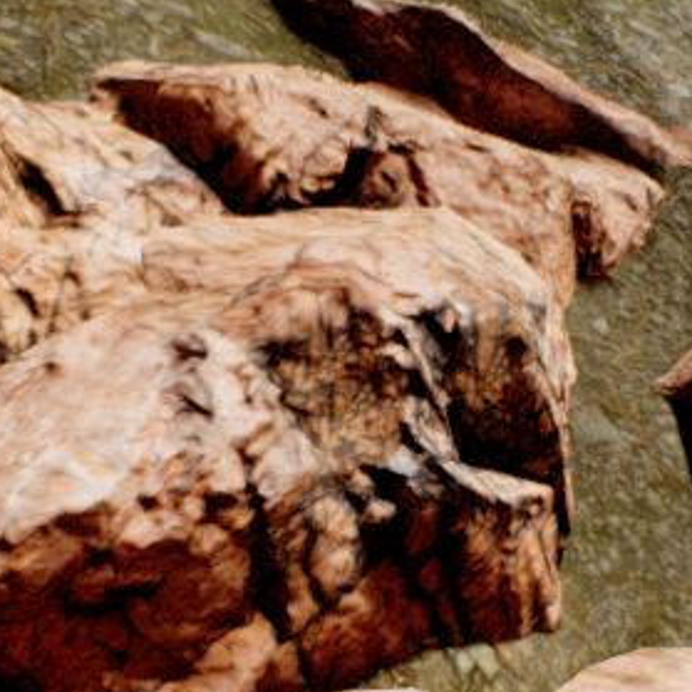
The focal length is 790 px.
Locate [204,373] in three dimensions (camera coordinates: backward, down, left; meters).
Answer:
(-15.97, 0.61, 2.79)

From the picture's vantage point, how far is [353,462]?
15853mm

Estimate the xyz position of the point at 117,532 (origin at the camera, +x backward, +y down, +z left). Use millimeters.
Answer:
(-13343, 3186, 3823)

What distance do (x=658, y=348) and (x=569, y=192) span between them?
6.61 metres

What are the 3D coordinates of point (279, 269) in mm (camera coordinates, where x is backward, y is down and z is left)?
(-19319, -1751, 1563)

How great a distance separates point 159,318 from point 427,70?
19459 mm

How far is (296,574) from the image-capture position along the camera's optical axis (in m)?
15.0

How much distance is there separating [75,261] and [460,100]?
1935 centimetres

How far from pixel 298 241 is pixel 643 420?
13474mm

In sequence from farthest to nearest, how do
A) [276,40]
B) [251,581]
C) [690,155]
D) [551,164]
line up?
[690,155]
[276,40]
[551,164]
[251,581]

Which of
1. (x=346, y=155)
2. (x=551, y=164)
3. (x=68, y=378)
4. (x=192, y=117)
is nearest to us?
(x=68, y=378)

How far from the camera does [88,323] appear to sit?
18.6 metres

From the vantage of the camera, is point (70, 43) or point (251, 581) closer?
point (251, 581)

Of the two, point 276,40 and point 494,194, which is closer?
point 494,194

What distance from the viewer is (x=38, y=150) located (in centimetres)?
2036

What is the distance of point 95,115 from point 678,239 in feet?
75.4

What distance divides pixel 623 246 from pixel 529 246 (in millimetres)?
5865

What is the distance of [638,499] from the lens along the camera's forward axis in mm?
23895

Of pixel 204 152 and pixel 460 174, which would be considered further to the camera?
pixel 460 174

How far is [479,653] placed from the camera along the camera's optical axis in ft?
58.4

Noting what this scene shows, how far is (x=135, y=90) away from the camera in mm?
24764

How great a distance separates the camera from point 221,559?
47.4 feet

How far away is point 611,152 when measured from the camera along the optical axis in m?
34.3
